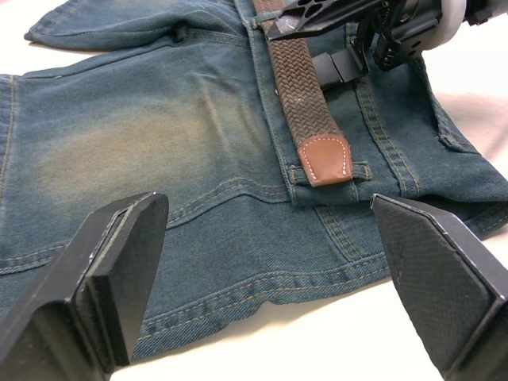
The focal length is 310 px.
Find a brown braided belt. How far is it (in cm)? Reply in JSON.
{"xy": [323, 147], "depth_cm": 20.3}
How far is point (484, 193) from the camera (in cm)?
18.7
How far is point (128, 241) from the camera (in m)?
0.07
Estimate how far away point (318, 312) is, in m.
0.18
